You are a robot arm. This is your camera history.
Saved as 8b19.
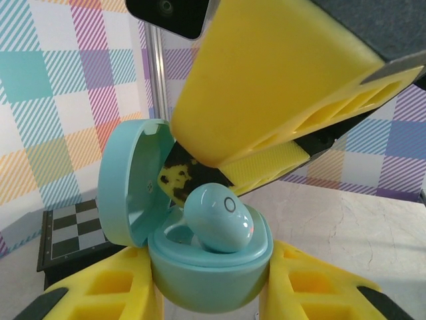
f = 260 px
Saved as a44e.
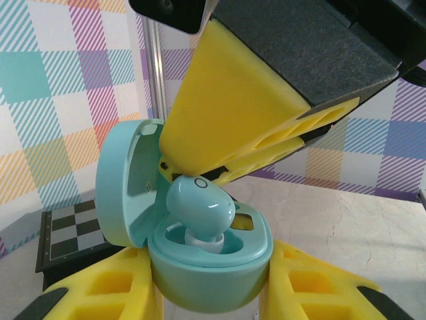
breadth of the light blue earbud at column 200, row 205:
2.0 cm
